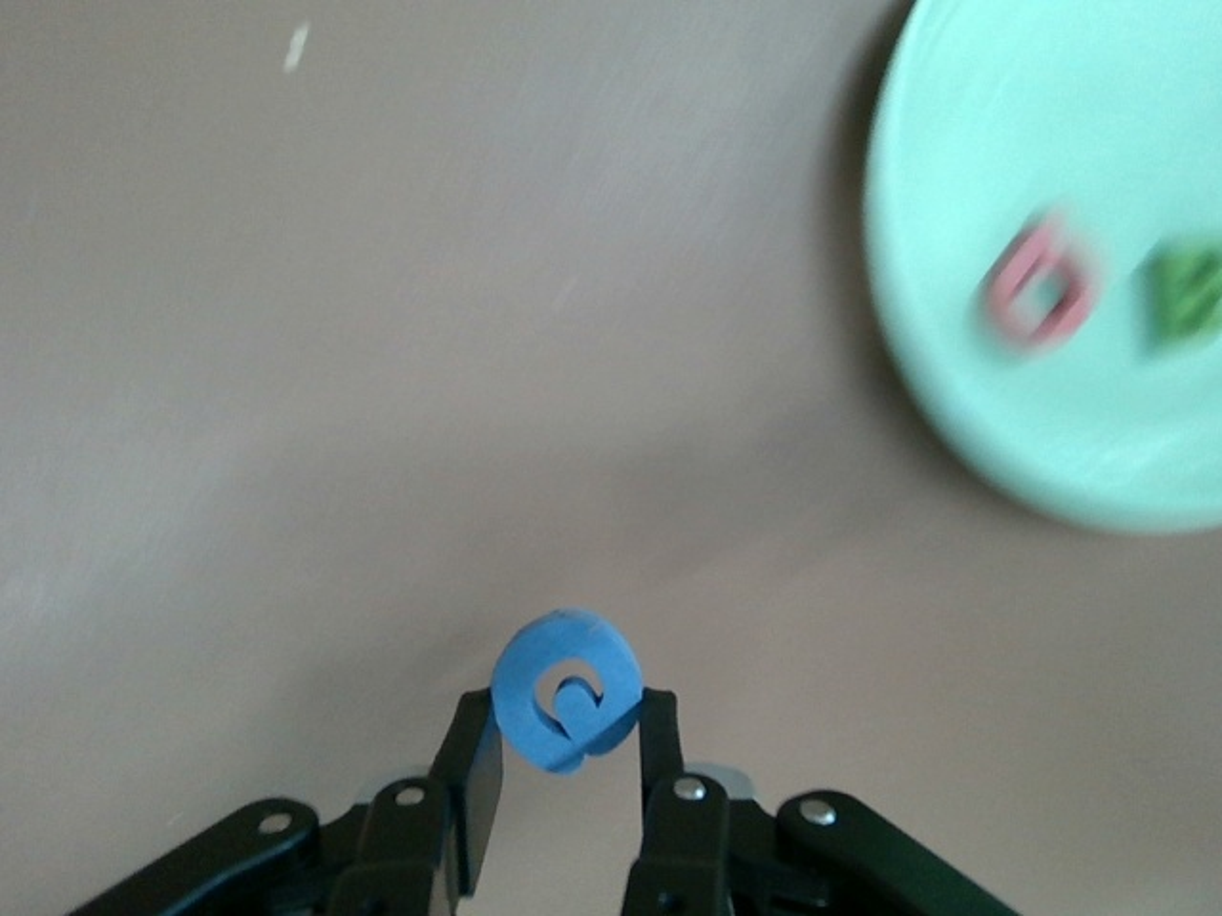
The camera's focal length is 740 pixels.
<question>With fingers that open to 20mm, is the round blue letter narrow enough for the gripper to close around it?</question>
<answer>nope</answer>
<question>For the round blue letter to end up at the mint green plate located at [955, 382], does it shift right or left?</question>
<answer>right</answer>
<question>To head to the round blue letter, should the mint green plate located at [955, 382] move down or up in the image?</question>
<answer>down</answer>
